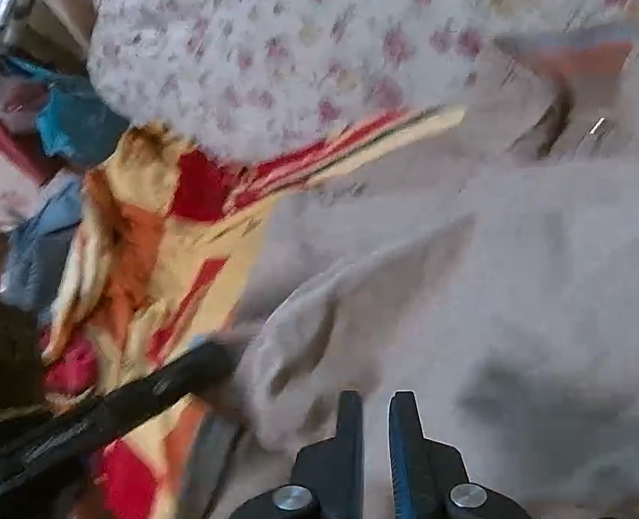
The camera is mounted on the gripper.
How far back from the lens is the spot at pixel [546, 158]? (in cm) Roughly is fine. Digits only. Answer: 25
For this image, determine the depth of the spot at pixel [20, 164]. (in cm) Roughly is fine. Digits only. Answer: 98
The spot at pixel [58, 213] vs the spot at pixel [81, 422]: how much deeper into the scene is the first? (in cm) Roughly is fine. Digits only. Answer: 50
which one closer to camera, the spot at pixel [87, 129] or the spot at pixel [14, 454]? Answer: spot at pixel [14, 454]
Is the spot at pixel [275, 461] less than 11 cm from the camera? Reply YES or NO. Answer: NO
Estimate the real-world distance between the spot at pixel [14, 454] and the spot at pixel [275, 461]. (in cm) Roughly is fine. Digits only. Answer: 14
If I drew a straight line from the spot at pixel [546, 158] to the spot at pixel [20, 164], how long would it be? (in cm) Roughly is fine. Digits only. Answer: 117
